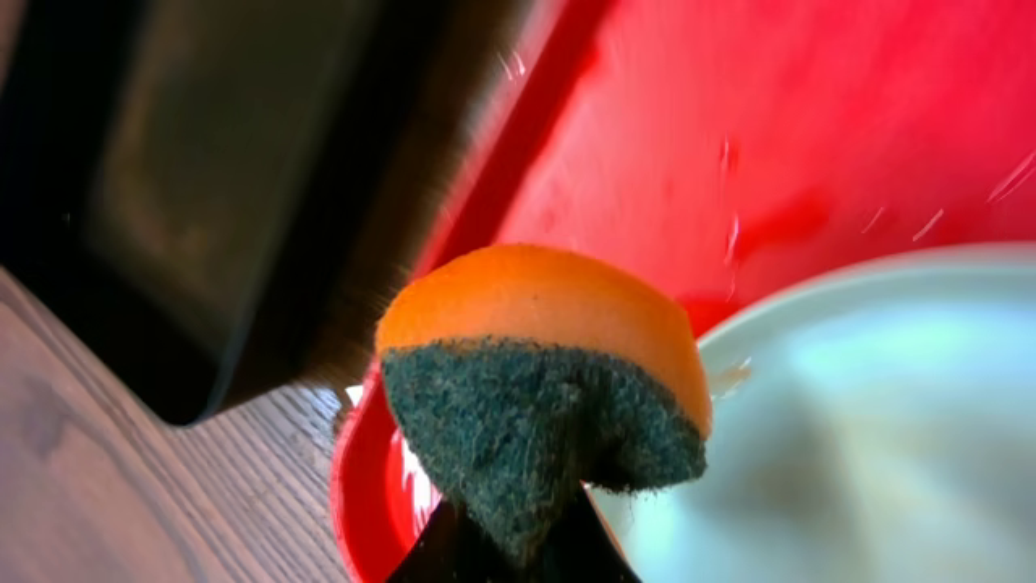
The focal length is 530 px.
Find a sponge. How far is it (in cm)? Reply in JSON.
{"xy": [544, 378], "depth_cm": 6.9}
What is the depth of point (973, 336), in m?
0.126
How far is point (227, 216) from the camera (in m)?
0.227
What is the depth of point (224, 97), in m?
0.228
